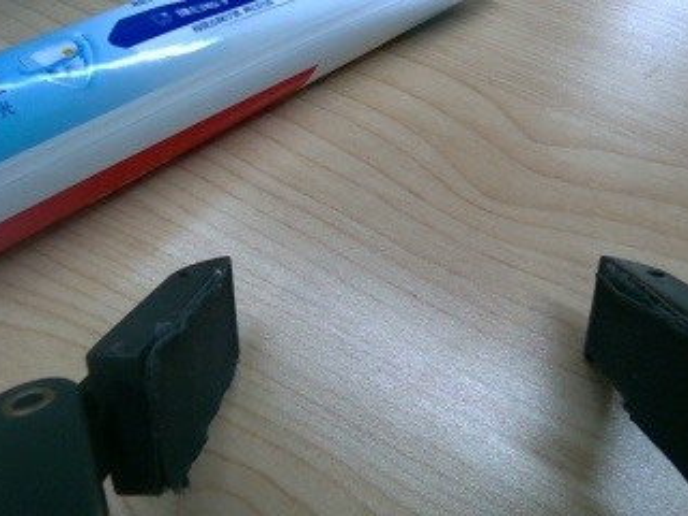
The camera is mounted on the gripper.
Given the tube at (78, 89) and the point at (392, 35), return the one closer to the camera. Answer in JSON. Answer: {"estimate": "tube at (78, 89)"}
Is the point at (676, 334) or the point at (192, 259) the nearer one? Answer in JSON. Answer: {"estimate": "point at (676, 334)"}
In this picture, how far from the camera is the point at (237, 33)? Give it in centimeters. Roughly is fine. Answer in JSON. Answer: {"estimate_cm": 12}
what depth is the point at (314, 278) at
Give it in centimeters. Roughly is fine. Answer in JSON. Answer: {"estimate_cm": 11}
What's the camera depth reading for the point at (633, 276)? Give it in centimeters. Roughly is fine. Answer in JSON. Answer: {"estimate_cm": 7}
